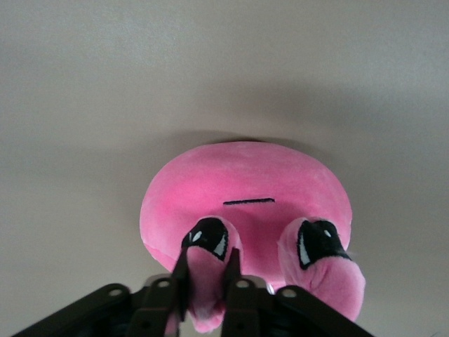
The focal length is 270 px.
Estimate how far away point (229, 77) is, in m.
0.275
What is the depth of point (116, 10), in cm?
25.3
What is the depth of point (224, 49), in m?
0.266
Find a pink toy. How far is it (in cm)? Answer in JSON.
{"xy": [262, 199], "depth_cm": 19.4}
